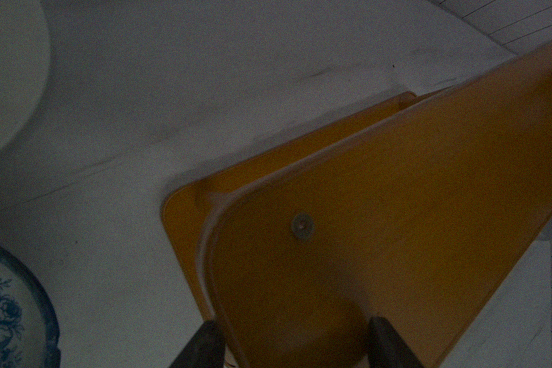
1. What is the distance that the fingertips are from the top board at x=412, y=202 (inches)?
2.5 inches in a straight line.
